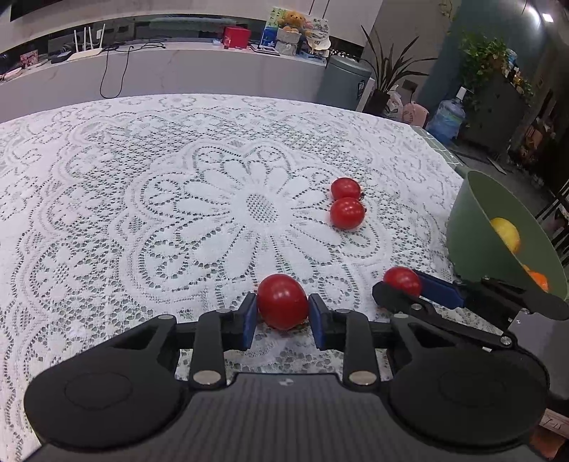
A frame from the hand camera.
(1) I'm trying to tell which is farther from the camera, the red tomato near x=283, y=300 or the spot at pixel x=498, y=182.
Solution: spot at pixel x=498, y=182
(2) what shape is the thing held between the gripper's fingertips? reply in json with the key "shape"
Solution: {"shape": "round"}
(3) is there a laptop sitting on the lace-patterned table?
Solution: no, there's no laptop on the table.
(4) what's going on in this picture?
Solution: a black gripper is holding a small round red fruit that looks like a cherry tomato over a table with a white lace-patterned cover, with a few more red ones and a green bowl nearby.
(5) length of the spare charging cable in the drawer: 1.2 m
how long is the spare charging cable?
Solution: the spare charging cable is 1.2 m long.
